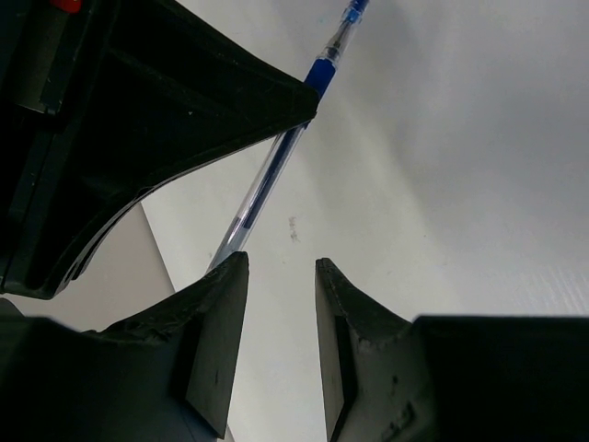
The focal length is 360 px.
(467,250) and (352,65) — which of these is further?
(352,65)

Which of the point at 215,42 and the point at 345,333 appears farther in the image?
the point at 215,42

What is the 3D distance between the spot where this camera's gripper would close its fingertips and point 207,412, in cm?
7.2

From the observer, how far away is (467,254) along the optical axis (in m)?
0.251

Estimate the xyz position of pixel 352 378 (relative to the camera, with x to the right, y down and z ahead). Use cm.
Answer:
(1.0, 2.8, 6.4)

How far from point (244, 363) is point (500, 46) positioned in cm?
44.4

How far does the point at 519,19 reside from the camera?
20.3 centimetres

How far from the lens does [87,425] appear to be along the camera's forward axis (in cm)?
4.1

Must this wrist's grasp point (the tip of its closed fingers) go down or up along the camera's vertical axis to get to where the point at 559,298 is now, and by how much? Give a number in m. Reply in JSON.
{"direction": "down", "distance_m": 0.029}

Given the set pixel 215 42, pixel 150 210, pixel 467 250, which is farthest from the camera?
pixel 150 210

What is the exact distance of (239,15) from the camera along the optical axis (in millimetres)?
353

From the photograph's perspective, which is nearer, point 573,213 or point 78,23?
point 78,23

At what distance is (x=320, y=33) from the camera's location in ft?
0.968

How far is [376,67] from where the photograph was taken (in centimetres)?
26.8

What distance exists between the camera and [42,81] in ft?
0.319

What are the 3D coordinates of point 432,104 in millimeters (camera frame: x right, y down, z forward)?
(94, -82, 246)

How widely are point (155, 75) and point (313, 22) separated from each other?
0.224 m

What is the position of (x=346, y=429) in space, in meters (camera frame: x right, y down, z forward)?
(0.012, 0.046, 0.080)

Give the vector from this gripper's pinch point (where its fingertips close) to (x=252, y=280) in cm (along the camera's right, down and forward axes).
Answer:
(-4.4, 5.0, 28.3)

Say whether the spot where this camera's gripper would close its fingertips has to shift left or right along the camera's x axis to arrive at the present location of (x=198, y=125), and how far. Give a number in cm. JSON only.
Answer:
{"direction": "left", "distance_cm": 2.9}

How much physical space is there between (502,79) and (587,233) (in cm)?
10.2

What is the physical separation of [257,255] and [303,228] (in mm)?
84

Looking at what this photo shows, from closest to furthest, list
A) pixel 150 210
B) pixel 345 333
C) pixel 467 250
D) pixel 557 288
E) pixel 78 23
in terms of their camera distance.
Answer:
pixel 345 333 < pixel 78 23 < pixel 557 288 < pixel 467 250 < pixel 150 210

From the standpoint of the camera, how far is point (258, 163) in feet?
1.252

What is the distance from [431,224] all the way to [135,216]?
1.628 feet

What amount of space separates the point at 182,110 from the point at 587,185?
215 millimetres

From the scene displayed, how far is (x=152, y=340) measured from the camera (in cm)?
6.1
